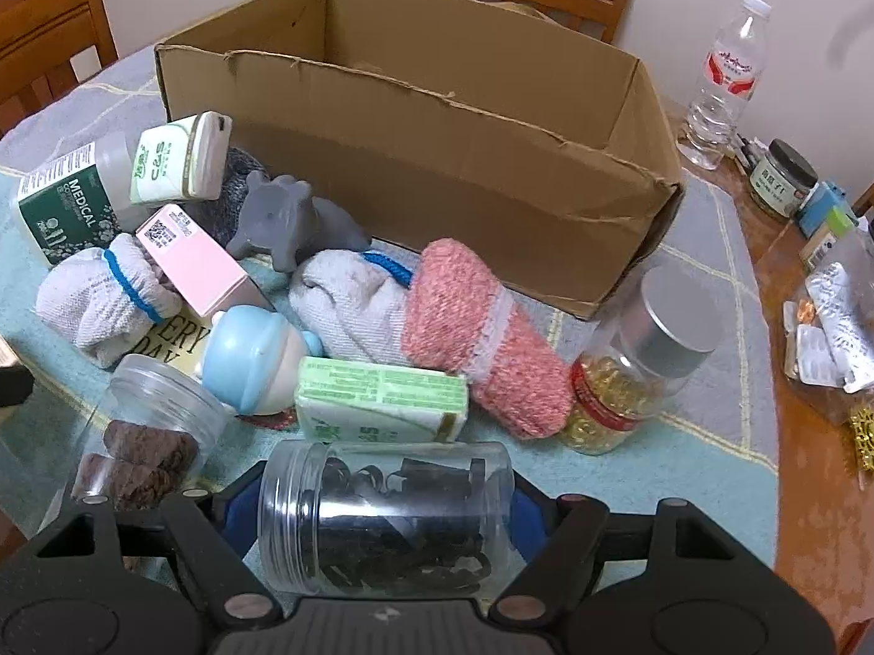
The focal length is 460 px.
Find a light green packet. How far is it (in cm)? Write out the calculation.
Position in the image: (381, 397)
Endpoints: (294, 397), (467, 414)
Apparent span = sqrt((467 - 294)^2 + (414 - 397)^2) = 174 px
True span: about 6.4 cm
Depth = focal length * true span / apparent span = 460 * 6.4 / 174 = 16.9 cm
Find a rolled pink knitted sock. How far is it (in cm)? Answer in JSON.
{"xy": [483, 338], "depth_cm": 17.3}
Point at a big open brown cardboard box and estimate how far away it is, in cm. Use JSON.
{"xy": [415, 146], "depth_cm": 20.2}
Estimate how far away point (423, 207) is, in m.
0.235
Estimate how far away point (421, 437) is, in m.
0.179
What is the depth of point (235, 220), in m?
0.231
